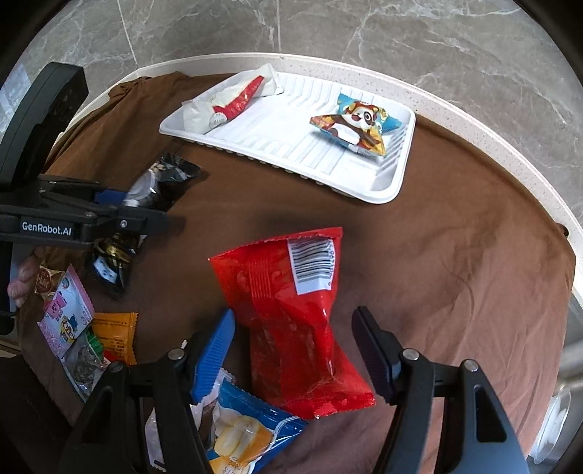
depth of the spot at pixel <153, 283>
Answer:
15.5 cm, roughly.
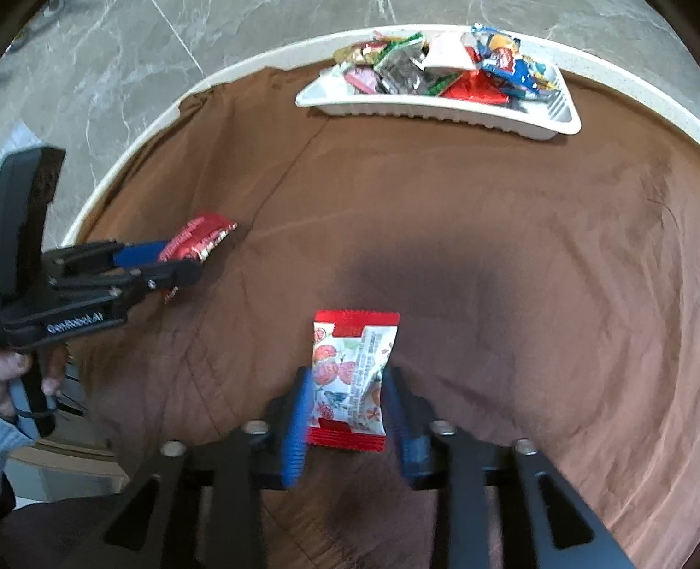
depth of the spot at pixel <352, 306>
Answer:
15.7 cm, roughly.
